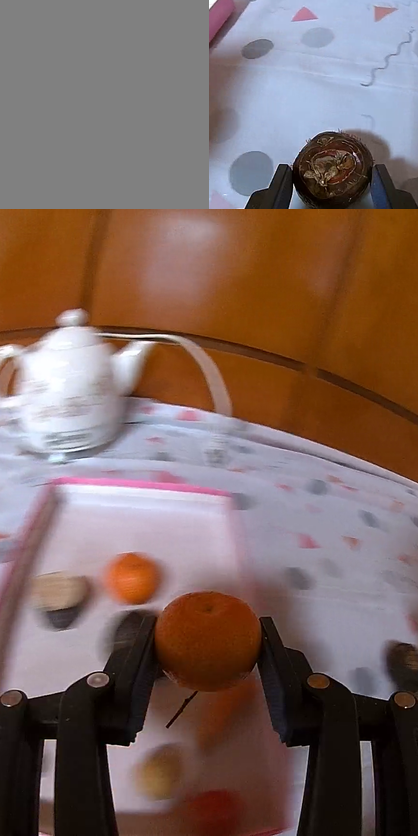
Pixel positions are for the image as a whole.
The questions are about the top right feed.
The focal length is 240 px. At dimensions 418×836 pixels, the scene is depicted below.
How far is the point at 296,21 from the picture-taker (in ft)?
0.78

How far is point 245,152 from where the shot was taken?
0.15 meters

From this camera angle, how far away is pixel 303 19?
9.30 inches

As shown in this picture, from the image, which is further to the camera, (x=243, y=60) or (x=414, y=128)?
(x=243, y=60)

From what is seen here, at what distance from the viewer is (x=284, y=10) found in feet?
0.83

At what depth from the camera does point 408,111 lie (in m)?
0.16

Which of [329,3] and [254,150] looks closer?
[254,150]

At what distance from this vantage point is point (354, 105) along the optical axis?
165 mm

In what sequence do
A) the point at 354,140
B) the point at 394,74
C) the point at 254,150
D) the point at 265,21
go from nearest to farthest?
the point at 354,140 < the point at 254,150 < the point at 394,74 < the point at 265,21

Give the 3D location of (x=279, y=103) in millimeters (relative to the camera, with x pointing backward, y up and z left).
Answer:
(-176, 1, 25)

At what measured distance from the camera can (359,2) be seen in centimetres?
24.6

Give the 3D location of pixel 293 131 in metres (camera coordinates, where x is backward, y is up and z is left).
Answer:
(-0.160, -0.018, 0.014)

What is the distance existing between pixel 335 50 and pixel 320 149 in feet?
0.34

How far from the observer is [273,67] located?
20.0 centimetres

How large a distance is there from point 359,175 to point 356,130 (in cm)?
4.1

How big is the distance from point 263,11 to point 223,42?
5.9cm

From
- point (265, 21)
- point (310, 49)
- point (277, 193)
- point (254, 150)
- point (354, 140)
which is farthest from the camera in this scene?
point (265, 21)

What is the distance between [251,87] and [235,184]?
8.0 centimetres

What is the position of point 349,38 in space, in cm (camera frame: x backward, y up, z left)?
(-21.1, 6.0, -3.2)

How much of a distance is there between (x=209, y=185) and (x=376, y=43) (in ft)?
0.57

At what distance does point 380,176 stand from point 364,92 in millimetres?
79

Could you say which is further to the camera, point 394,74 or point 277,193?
point 394,74

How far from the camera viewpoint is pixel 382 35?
20.8 cm
